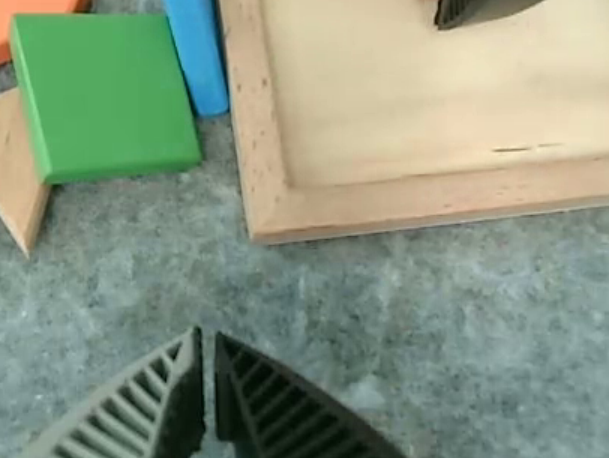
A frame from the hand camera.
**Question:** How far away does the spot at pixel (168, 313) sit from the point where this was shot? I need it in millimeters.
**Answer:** Looking through the camera, the spot at pixel (168, 313) is about 148 mm away.

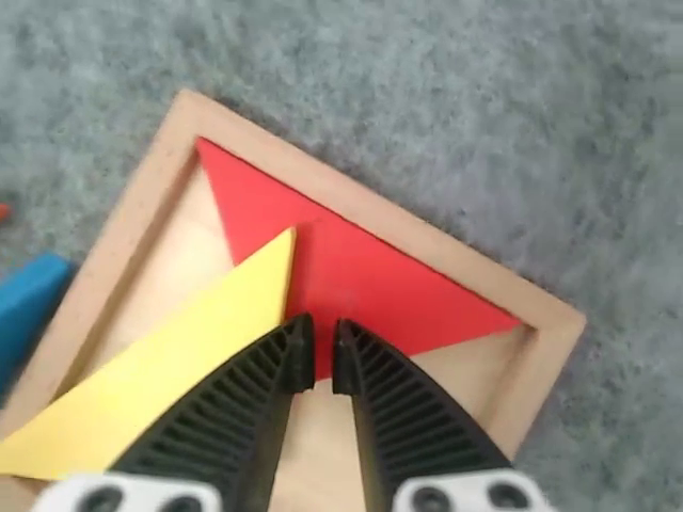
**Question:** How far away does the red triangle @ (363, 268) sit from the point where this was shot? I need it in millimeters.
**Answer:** Looking through the camera, the red triangle @ (363, 268) is about 132 mm away.

